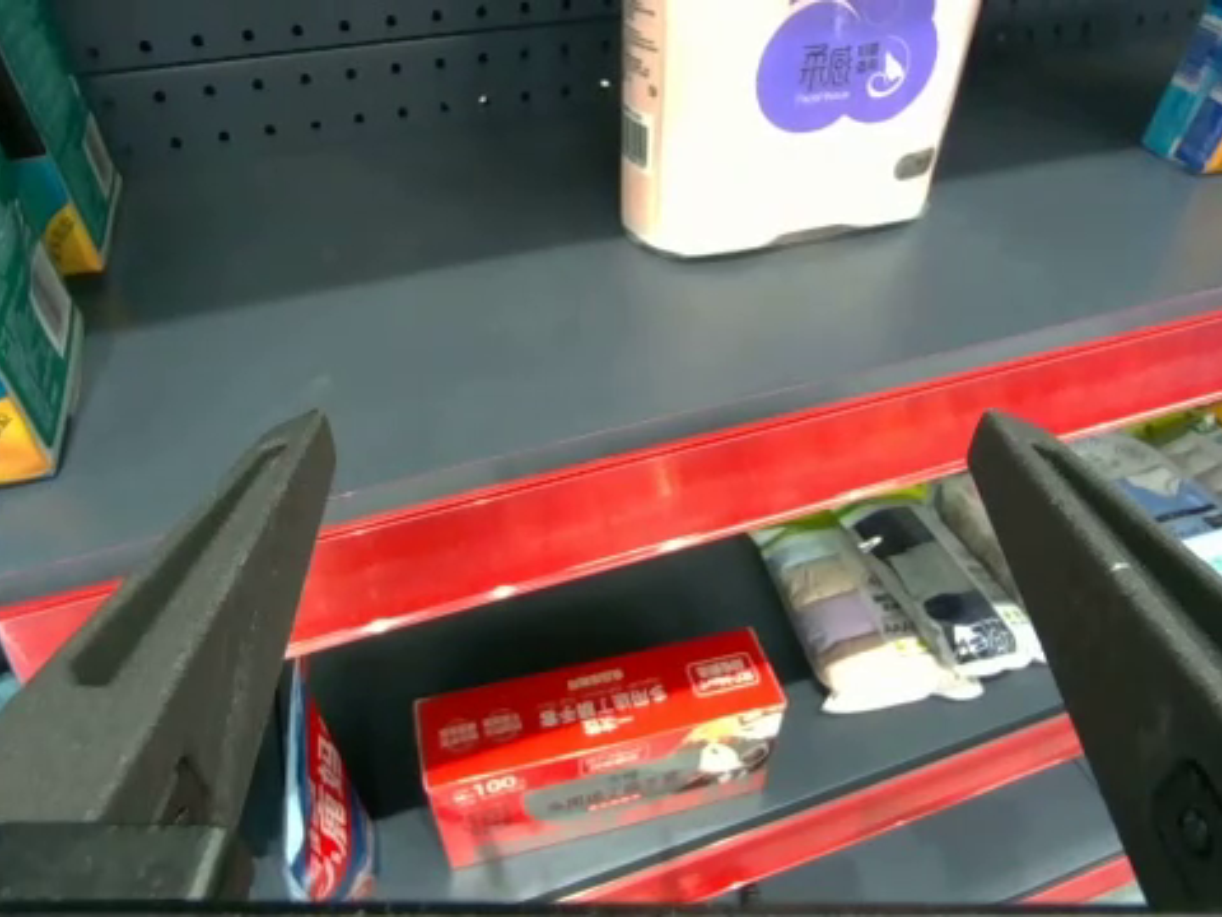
length the red box please Roughly 23.7 cm at its longest.
which is nearer, the white tissue-roll pack or the red box Should be the white tissue-roll pack.
